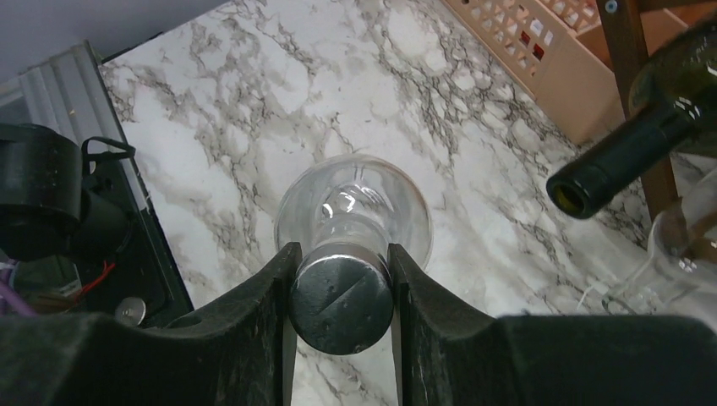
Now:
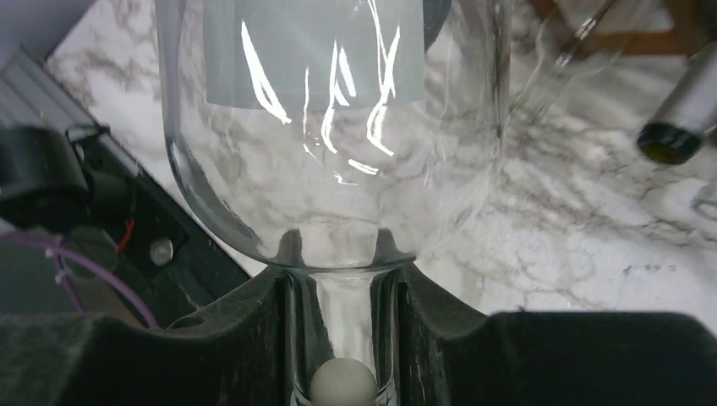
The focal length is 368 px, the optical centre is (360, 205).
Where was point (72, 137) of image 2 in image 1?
[91, 149]
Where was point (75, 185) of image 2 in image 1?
[67, 211]
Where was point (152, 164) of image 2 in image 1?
[164, 206]
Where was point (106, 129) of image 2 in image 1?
[131, 150]
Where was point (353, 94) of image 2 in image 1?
out of view
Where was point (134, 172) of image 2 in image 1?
[141, 206]
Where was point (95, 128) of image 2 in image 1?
[120, 147]
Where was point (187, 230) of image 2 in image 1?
[171, 295]
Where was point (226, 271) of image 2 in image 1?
hidden
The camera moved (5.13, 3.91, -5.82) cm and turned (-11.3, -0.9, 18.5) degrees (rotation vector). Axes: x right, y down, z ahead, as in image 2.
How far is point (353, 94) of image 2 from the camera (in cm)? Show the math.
Same point in image 1: out of view, so can't triangulate
Depth ≈ 7.7 cm
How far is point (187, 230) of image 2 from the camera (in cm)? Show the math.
Same point in image 1: (171, 295)
Lens distortion: small
Without the rotation = (171, 295) rotated by (11.3, 0.9, -18.5) degrees = (211, 273)
Disparity in y = 273 - 230 = 43 px
Pixels from centre = 273 - 205 = 68 px
Depth = (focal length * move down - pixels from centre * move ahead) / disparity = (368 * 3.91 - 68 * (-5.82)) / 43 = (1438.88 - (-395.76)) / 43 = 1834.64 / 43 = 42.7 cm
